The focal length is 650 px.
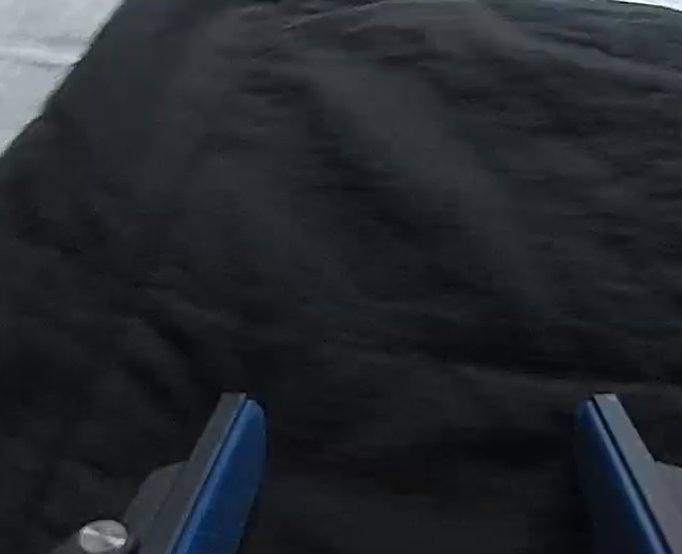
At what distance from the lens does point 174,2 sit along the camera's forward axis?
0.19 meters

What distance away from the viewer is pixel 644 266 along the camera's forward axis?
136 millimetres

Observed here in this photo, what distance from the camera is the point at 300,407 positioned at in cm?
12.3

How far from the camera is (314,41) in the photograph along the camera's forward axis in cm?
18.5

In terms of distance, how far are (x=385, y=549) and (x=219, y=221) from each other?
80 mm

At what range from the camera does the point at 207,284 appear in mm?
138

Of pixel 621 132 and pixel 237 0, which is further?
pixel 237 0

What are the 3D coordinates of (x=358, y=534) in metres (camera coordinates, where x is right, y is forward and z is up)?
(0.002, 0.109, -0.045)

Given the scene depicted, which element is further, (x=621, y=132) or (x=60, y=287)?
(x=621, y=132)

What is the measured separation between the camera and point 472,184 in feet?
0.49

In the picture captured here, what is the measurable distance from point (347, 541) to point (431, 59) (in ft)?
0.43

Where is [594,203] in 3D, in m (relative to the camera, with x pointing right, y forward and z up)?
(0.061, 0.148, 0.018)

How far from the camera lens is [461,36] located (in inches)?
7.12

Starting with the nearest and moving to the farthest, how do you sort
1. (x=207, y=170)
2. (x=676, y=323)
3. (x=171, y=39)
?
(x=676, y=323) < (x=207, y=170) < (x=171, y=39)

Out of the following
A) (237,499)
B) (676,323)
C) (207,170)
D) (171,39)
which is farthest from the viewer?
(171,39)

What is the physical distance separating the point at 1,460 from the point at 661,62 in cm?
20.4

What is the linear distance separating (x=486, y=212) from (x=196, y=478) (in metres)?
0.09

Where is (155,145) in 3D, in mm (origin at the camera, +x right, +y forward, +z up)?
(-48, 160, 33)

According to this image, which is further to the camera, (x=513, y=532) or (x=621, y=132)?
(x=621, y=132)

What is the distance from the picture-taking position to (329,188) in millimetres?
152

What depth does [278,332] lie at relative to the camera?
13.2 cm

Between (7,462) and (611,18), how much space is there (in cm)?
21.0
